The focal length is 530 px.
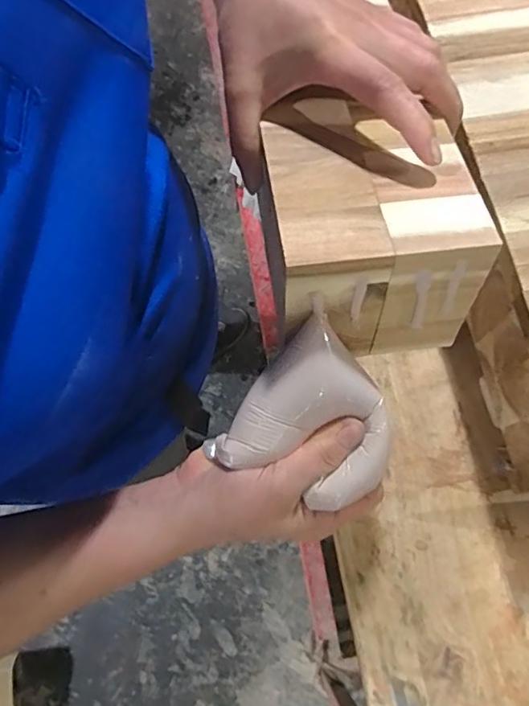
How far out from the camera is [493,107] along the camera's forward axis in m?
0.441

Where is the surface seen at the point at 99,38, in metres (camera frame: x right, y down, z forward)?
(-0.071, -0.134, 0.228)

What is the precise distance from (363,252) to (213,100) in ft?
5.202

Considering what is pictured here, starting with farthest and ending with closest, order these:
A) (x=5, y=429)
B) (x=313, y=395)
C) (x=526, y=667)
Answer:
(x=526, y=667)
(x=313, y=395)
(x=5, y=429)

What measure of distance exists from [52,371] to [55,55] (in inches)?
4.97

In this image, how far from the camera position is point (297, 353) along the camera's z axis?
281 mm

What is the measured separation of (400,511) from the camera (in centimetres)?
45.5

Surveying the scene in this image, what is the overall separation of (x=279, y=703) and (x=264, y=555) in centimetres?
28.8

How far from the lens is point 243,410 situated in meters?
0.291

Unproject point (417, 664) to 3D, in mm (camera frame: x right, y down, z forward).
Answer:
(119, 242, 415)

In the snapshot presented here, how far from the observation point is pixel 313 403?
0.933 feet

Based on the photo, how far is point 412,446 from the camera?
47.4 cm

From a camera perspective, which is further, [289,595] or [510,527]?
[289,595]

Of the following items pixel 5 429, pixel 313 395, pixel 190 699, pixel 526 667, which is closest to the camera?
pixel 5 429

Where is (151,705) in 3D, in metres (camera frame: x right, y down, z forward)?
(-0.236, 0.736, 1.113)

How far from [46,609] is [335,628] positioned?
3.092ft

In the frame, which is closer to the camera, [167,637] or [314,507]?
[314,507]

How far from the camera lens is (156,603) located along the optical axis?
1180 millimetres

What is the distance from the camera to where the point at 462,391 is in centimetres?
49.1

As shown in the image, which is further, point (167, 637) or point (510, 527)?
point (167, 637)

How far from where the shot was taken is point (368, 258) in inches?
9.74

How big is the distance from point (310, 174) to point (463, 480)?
0.313 m

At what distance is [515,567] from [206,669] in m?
0.912
